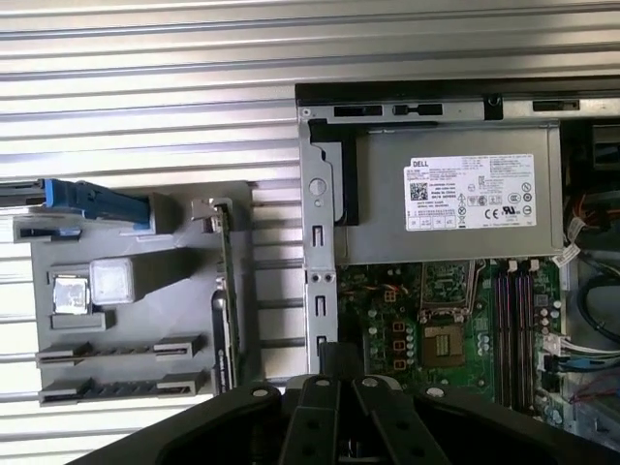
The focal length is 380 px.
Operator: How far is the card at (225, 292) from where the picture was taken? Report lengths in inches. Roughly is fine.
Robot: I'd estimate 12 in.
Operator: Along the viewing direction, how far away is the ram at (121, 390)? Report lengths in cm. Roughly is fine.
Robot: Roughly 36 cm from the viewpoint.
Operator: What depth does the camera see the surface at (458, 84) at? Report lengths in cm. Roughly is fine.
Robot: I'd say 21 cm.
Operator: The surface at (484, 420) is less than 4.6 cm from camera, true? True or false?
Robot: false
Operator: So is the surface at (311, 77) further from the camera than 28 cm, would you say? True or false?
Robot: true
